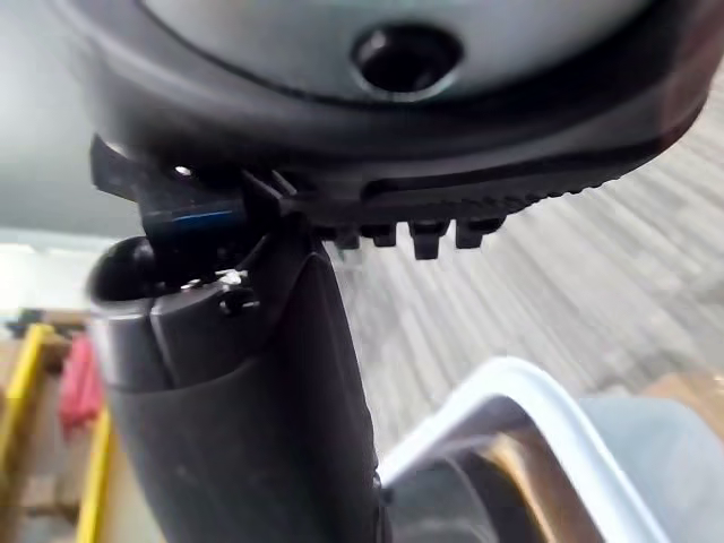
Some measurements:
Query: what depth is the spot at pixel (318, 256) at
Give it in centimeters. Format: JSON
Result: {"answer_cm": 6.9}
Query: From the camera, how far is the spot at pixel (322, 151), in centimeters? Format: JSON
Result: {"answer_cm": 5.6}
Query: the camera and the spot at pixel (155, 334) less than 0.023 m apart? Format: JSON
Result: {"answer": false}
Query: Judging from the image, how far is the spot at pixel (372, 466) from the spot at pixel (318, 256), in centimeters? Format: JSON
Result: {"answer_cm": 5.5}
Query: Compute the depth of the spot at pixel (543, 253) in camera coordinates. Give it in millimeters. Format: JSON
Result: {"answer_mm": 807}
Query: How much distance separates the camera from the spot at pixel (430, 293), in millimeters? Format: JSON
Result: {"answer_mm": 1123}
